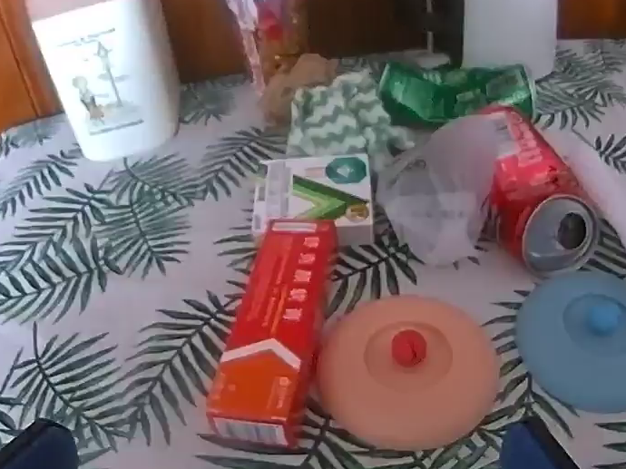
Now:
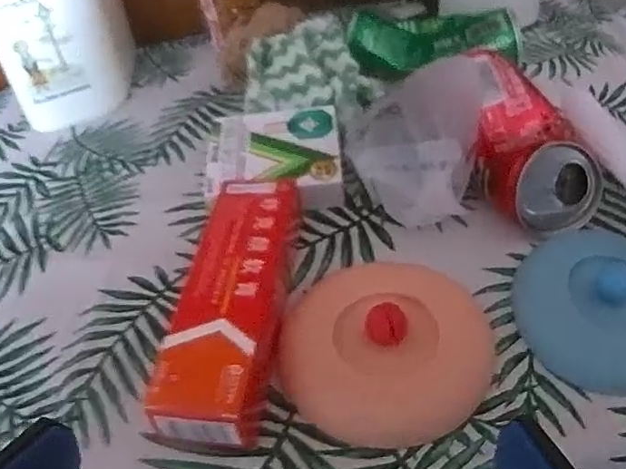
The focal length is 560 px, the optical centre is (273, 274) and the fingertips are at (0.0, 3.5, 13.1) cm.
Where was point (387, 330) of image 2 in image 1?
[409, 352]
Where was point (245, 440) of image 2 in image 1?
[289, 441]
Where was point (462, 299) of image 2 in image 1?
[473, 329]
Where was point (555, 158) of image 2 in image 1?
[558, 209]
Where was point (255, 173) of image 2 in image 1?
[297, 213]
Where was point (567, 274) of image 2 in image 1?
[563, 309]
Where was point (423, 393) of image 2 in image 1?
[438, 405]
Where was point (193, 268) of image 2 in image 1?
[245, 294]
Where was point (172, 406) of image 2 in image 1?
[230, 411]
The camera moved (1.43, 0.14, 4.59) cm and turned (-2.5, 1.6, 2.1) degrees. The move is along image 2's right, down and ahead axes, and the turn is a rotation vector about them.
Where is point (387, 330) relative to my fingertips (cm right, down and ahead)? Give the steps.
In image 1: (409, 352)
Lens distortion: small
With the camera's turn undone = (409, 352) rotated by (2.5, -1.6, -2.1) degrees = (394, 322)
Disparity in y = 322 - 330 = -8 px, too small to triangulate
Depth by eye ≈ 23.1 cm
Right of the camera = (x - centre x) * depth / focal length = (387 - 273) * 23.1 / 560 = 4.7 cm
Down from the camera = (y - centre y) * depth / focal length = (330 - 274) * 23.1 / 560 = 2.3 cm
Offset = (right, down, depth) - fingertips = (4.7, 2.3, 23.1) - (0.0, 3.5, 13.1) = (4.7, -1.2, 10.0) cm
Is that point where the fingertips would close? no
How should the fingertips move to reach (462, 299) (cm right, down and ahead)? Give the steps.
In image 1: (473, 329)
Lens distortion: small
With the camera's turn undone = (473, 329) rotated by (2.5, -1.6, -2.1) degrees = (456, 297)
Disparity in x = 456 - 462 = -6 px, too small to triangulate
Depth by eye ≈ 25.2 cm
Right of the camera ≈ 8.9 cm
Down from the camera ≈ 1.2 cm
Offset = (right, down, depth) - fingertips = (8.9, 1.2, 25.2) - (0.0, 3.5, 13.1) = (8.9, -2.3, 12.1) cm
Is that point where the fingertips would close? no
